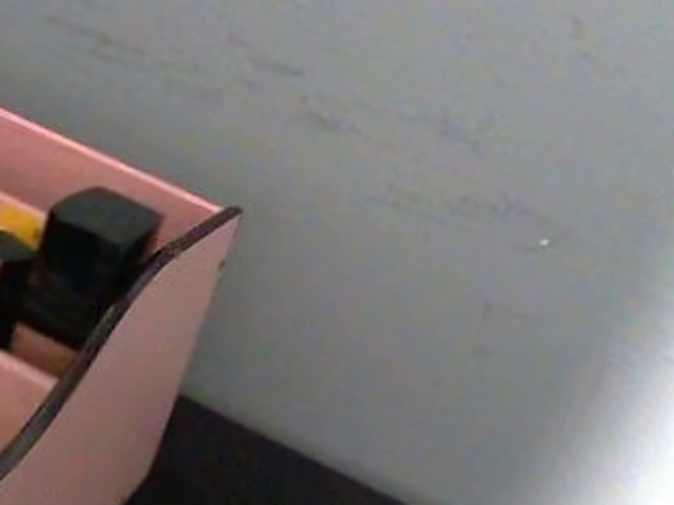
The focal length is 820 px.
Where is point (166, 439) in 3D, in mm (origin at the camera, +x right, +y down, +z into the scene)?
(-86, 94, 398)

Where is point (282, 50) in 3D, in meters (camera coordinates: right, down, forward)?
(-0.027, -0.095, 0.399)

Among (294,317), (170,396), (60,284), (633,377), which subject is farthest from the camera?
(294,317)

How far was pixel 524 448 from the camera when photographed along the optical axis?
1.397 feet

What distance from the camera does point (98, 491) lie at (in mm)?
292

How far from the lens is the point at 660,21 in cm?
36.6

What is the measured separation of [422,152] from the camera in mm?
399

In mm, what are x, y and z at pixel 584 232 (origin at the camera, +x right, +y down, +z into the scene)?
(113, -8, 393)

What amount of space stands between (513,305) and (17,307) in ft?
0.797

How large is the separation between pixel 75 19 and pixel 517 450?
0.317 m

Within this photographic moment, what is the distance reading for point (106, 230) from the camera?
236mm

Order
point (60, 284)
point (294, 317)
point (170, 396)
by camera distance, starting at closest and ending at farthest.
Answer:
1. point (60, 284)
2. point (170, 396)
3. point (294, 317)

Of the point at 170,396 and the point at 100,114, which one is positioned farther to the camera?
the point at 100,114

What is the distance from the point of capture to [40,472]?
0.220 m

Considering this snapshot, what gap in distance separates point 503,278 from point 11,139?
0.235 m

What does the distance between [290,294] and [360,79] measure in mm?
114

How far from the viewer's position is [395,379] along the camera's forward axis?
0.430 metres

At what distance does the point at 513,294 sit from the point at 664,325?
7.0 centimetres

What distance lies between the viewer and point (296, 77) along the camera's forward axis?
0.401 m

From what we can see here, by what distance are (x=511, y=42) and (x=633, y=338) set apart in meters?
0.149

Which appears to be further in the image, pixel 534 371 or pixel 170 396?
pixel 534 371

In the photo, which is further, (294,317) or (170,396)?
(294,317)

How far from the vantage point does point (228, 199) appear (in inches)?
16.68
